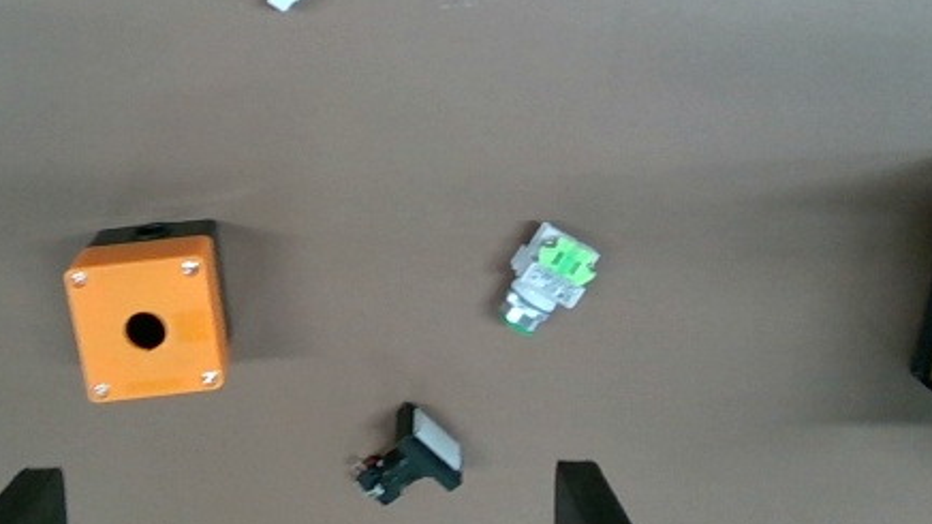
From where the picture was taken, the orange box at (144, 287) is about four hundred twenty-six millimetres away.
The orange box at (144, 287) is approximately seventy-five millimetres in width.
